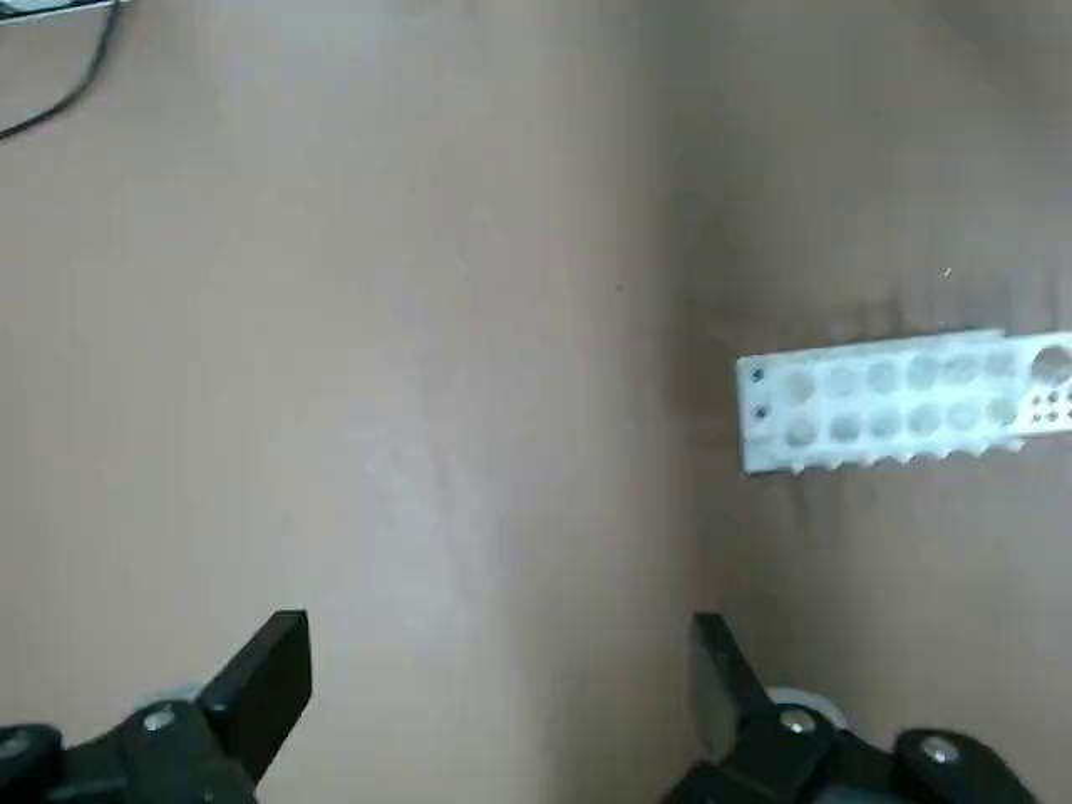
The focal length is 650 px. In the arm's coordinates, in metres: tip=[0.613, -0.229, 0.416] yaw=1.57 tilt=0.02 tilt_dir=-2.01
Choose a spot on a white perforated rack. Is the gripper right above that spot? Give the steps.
White perforated rack: at (974, 392)
Going straight down, the gripper lands at: (547, 413)
Offset right in the image ≈ 0.307 m
Offset up in the image ≈ 0.027 m
Image right, in the arm's axes = (cos(yaw), sin(yaw)) = (cos(1.57), sin(1.57)) = (0.001, 1.000)
Image up, in the arm's axes = (-sin(yaw), cos(yaw)) = (-1.000, 0.001)
Move = offset right · image right + offset up · image up = 0.307 · (0.001, 1.000) + 0.027 · (-1.000, 0.001) = (-0.027, 0.307) m
Goal = tip + move = (0.613, -0.229) + (-0.027, 0.307) = (0.586, 0.078) m
Distance to move = √((-0.027)² + 0.307²) = 0.308 m
Lined up (within 0.02 m)? 0.308 ≥ 0.02, so no
